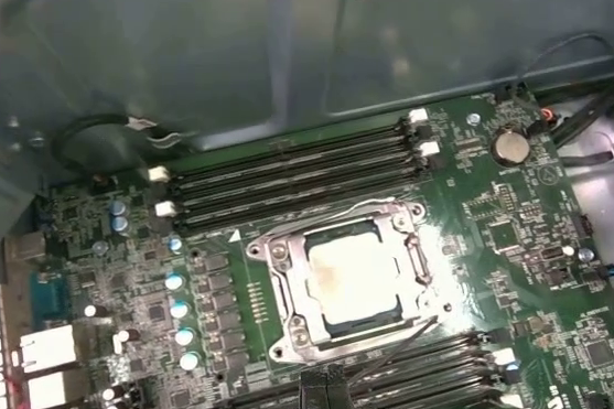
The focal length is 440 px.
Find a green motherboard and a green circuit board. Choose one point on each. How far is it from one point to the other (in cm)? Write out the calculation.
Green motherboard: pixel (437, 211), depth ≈ 25.0 cm
Green circuit board: pixel (503, 230), depth ≈ 24.9 cm
Gap in the image plane ≈ 4.0 cm
Depth gap = 25.0 - 24.9 = 0.1 cm
Straight-line distance = √(gap in the image plane² + depth gap²) = √(4.0² + 0.1²) = 4.0 cm
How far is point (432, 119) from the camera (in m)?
0.265
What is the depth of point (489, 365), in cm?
22.1
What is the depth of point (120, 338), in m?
0.216
